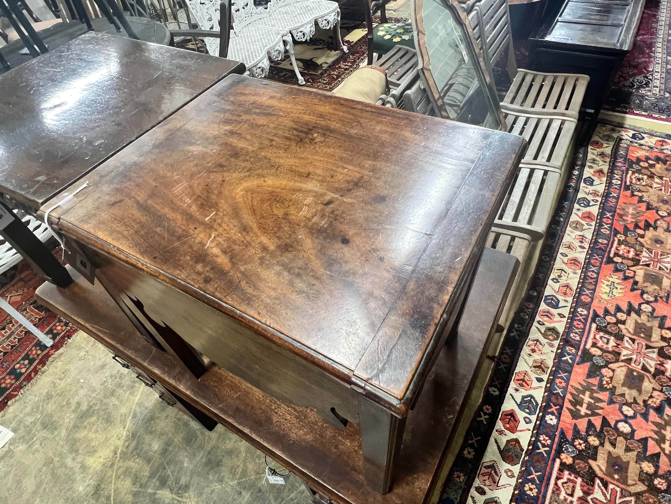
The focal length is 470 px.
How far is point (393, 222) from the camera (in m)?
0.580
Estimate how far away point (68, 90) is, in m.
0.810
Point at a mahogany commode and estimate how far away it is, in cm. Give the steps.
Location: (296, 243)
Edges: (45, 206), (471, 273)
Apparent size = sqrt((471 - 45)**2 + (273 - 206)**2) = 431 px
Physical size ~ 55.0 cm
Depth = focal length * physical size / apparent size = 470 * 55.0 / 431 = 60.0 cm
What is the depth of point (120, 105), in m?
0.766
